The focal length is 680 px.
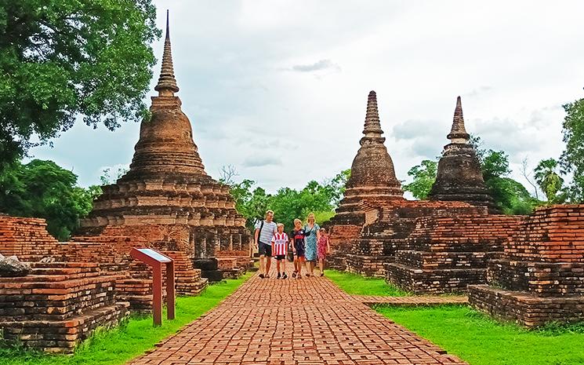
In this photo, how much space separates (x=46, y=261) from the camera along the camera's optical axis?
9.45 meters

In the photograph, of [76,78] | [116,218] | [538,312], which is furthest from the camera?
[116,218]

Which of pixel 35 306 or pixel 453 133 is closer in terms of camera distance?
pixel 35 306

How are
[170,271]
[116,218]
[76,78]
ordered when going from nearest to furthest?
[170,271] → [76,78] → [116,218]

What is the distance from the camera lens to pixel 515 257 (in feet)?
27.2

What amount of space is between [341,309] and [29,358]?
4.85 metres

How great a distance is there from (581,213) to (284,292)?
21.3 feet

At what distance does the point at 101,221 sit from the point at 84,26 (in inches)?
448

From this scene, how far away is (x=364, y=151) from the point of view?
1204 inches

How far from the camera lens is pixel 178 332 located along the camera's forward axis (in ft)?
24.1

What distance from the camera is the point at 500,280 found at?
860cm

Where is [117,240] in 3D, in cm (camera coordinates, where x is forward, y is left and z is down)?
(1262, 327, 108)

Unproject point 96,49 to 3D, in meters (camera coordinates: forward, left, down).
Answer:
(17.17, 4.96, -3.39)

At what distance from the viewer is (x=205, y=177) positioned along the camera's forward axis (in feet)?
92.3

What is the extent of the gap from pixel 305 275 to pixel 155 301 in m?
10.9

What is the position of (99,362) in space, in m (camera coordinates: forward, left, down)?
(5.64, 1.60, 1.50)

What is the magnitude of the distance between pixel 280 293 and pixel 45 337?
22.7ft

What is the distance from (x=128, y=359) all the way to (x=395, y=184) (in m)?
25.0

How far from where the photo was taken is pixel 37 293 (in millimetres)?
5980

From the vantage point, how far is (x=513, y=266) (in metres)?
8.05

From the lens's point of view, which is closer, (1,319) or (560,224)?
(1,319)

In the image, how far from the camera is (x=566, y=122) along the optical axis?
3281cm

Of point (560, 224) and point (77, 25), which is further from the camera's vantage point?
point (77, 25)
